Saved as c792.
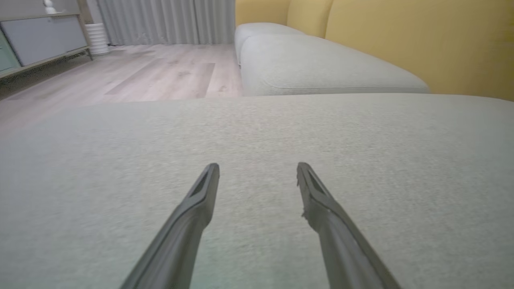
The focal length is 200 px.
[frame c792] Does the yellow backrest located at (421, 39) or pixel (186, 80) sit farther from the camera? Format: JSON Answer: {"answer": "pixel (186, 80)"}
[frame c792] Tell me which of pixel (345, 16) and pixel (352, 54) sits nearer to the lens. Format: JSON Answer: {"answer": "pixel (352, 54)"}
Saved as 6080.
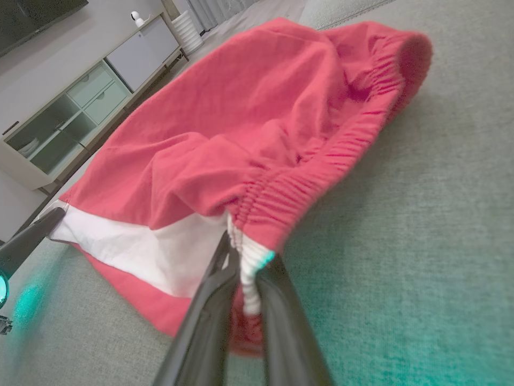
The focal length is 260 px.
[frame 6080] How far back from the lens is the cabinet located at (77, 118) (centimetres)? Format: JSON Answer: {"answer_cm": 185.9}
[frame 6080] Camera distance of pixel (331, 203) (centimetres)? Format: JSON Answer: {"answer_cm": 13.0}
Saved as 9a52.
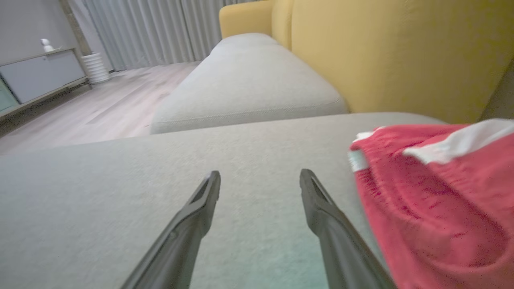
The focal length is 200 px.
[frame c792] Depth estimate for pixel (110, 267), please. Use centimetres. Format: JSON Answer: {"answer_cm": 12.0}
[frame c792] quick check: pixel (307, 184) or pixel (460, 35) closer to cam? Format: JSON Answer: {"answer": "pixel (307, 184)"}
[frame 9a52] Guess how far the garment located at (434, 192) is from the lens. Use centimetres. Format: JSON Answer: {"answer_cm": 13.9}
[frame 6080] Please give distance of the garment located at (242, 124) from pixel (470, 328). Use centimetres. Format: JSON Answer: {"answer_cm": 15.9}
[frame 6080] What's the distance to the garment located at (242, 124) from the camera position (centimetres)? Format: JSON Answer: {"answer_cm": 18.8}
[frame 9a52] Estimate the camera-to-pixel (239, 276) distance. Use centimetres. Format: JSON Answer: {"answer_cm": 14.0}
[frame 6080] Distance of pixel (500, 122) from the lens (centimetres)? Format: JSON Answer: {"answer_cm": 11.4}
